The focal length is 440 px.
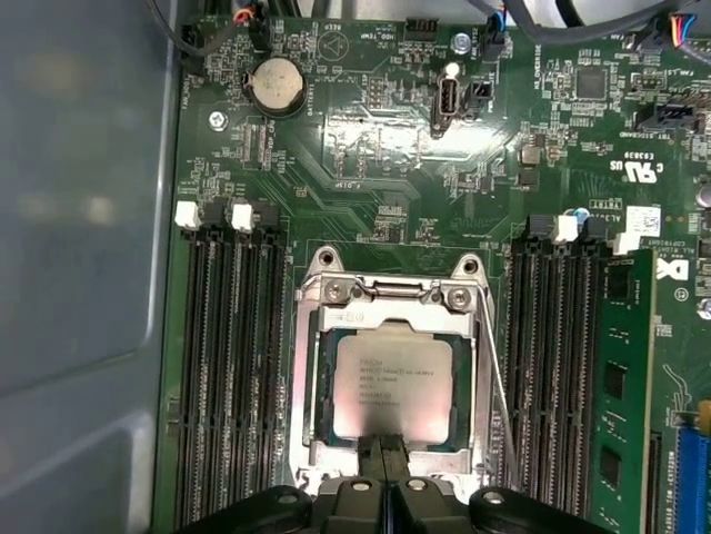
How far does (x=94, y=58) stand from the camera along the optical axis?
12.6cm

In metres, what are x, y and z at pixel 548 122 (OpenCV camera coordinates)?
(0.076, -0.058, 0.172)

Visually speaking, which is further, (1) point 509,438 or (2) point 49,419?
(1) point 509,438

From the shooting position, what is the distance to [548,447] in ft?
0.544

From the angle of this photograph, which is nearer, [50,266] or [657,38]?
[50,266]

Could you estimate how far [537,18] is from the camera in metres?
0.185

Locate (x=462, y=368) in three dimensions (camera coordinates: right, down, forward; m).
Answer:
(0.041, 0.036, 0.165)

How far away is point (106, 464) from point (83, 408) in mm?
29

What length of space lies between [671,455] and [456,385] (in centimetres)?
8.8

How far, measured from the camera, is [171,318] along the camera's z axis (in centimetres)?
17.2

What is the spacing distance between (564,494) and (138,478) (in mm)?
163

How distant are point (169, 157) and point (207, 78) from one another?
0.116 feet

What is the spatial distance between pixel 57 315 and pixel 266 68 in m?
0.114

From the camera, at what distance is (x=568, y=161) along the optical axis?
0.171m

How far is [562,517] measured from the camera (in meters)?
0.095

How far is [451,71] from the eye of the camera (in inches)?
6.34

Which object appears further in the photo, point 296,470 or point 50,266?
point 296,470

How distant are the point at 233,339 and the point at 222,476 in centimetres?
5.3

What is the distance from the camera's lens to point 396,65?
174 millimetres

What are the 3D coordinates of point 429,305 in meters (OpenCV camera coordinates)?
(0.028, 0.013, 0.165)

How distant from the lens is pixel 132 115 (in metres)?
0.147
